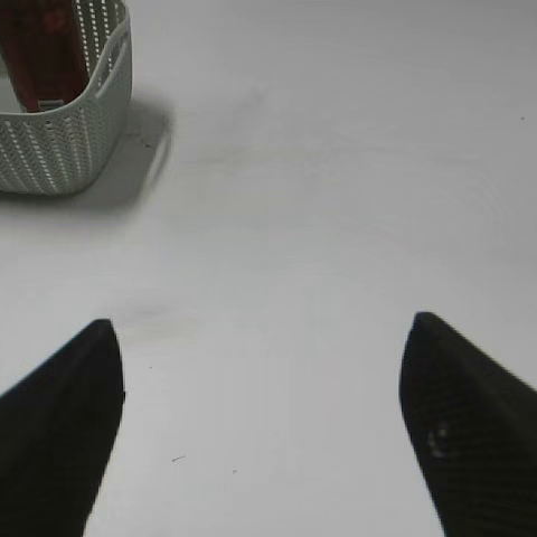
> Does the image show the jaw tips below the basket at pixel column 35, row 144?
Yes.
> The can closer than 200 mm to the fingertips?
No.
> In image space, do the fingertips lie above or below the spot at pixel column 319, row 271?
The fingertips appear below the spot at pixel column 319, row 271 in the shot.
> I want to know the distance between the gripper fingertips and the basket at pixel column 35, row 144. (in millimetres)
I'd put it at 284 mm.
